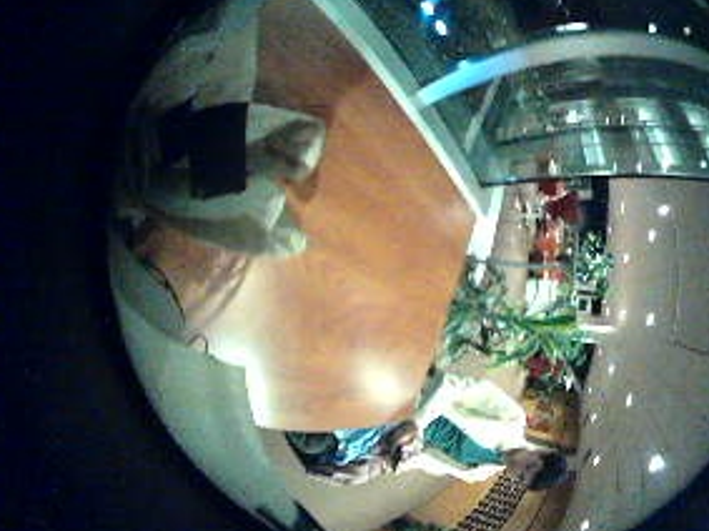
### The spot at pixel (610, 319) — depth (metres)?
roughly 1.602m

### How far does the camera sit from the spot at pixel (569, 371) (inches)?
roughly 100.3in

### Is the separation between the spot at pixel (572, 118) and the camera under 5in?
nope

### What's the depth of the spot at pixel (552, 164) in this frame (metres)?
roughly 0.442m

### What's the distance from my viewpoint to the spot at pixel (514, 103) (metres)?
roughly 0.349m

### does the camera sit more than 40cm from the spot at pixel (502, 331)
yep

